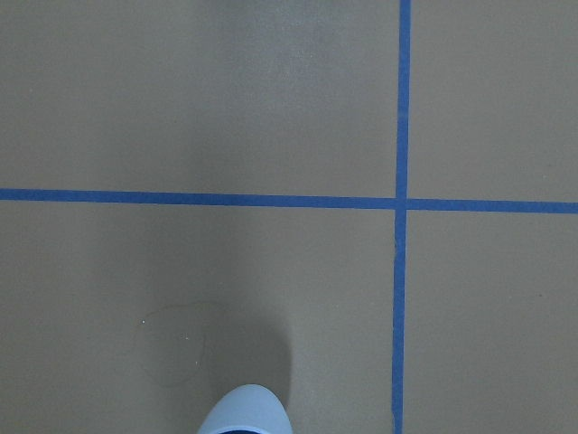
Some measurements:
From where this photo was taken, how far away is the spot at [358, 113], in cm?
Depth: 36.9 cm.
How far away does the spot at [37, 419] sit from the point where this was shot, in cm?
Close to 35.5 cm.
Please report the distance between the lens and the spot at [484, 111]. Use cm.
Roughly 37.2 cm from the viewpoint.
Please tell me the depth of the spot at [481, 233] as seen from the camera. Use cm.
36.9 cm or so.
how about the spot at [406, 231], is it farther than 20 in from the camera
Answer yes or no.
no
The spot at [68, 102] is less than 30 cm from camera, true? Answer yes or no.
no
